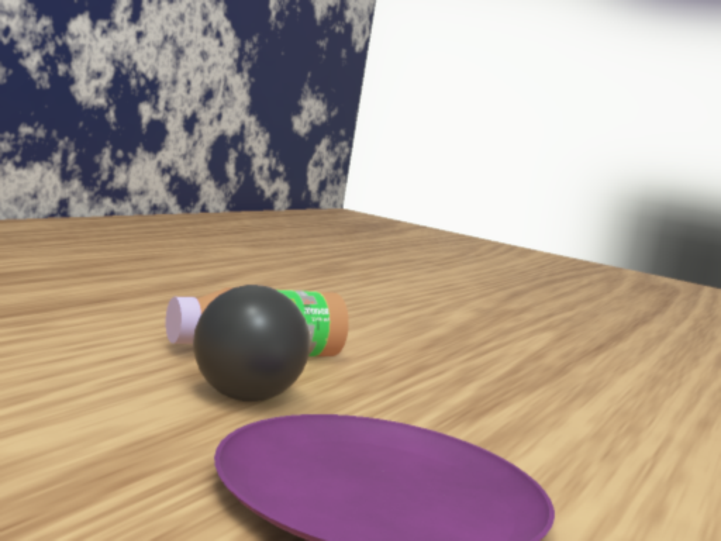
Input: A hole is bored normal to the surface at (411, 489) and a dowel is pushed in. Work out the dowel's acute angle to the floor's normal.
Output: 0 degrees
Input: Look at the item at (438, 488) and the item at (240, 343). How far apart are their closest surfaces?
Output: 3 centimetres
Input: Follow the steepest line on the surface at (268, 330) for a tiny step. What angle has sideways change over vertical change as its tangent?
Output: 28 degrees
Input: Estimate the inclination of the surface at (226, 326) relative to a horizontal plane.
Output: 64 degrees
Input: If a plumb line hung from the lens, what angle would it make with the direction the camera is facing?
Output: 81 degrees
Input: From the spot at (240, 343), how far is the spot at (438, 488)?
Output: 13 centimetres
